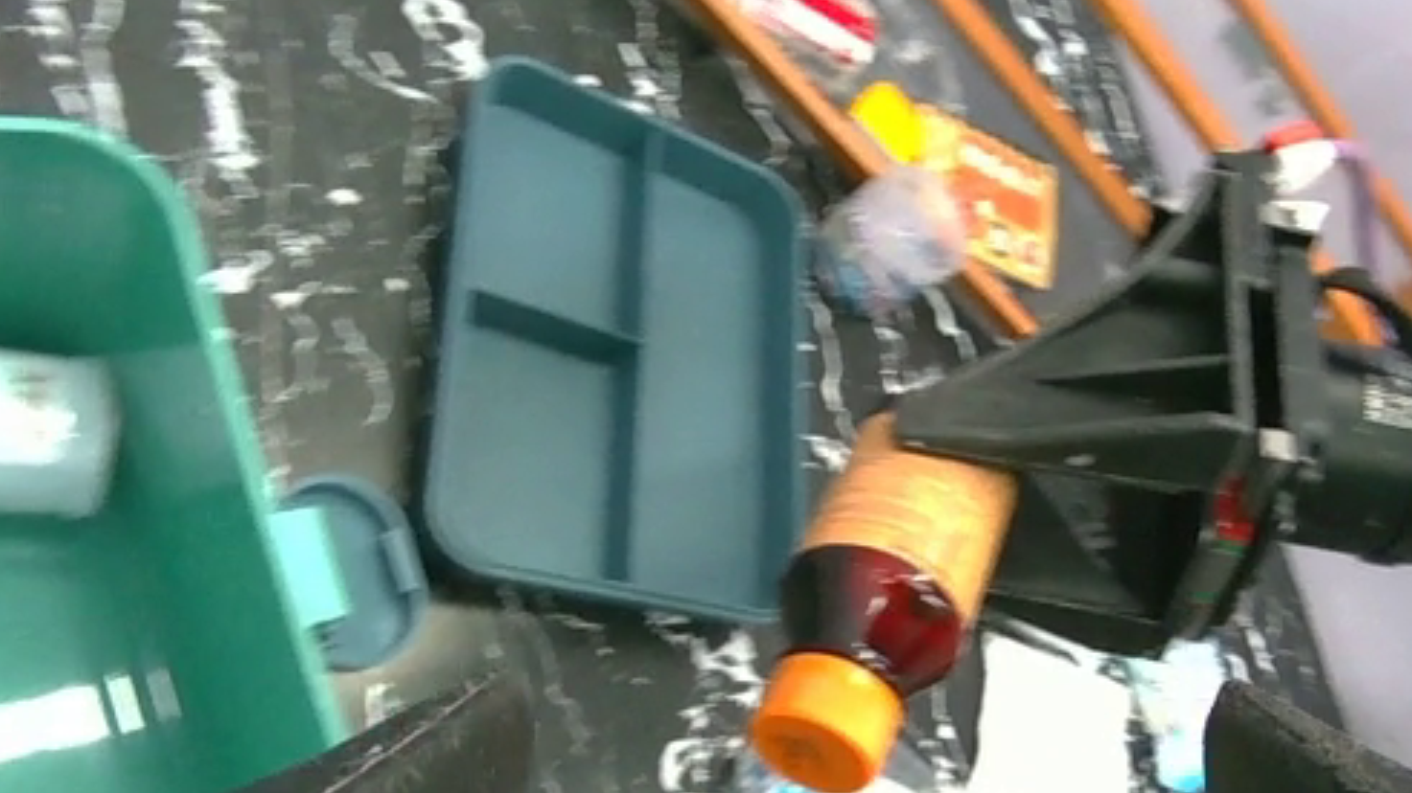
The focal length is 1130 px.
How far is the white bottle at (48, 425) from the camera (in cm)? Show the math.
Physical span ≈ 4.2 cm
Endpoints: (48, 357), (48, 512)
Apparent span = 512 − 357 = 155 px
Depth = focal length × physical span ÷ apparent span = 1130 × 4.2 ÷ 155 = 30.6 cm
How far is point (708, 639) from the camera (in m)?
0.47
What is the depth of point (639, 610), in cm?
45.0
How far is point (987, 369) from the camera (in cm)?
27.3
